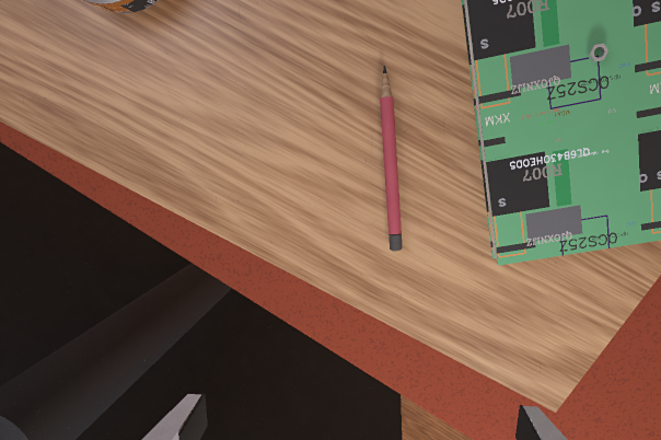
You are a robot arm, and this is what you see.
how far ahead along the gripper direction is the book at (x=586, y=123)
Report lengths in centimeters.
The book at (x=586, y=123): 19.9 centimeters.
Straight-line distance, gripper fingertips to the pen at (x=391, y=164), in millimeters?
The fingertips are 225 millimeters from the pen at (x=391, y=164).
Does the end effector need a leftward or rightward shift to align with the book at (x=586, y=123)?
Right, that's it.
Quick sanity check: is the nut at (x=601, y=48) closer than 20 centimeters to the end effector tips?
no
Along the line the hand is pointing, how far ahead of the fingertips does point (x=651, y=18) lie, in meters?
About 0.199 meters along the axis.
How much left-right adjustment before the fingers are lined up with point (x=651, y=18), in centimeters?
17.6 centimeters right to line up with point (x=651, y=18).
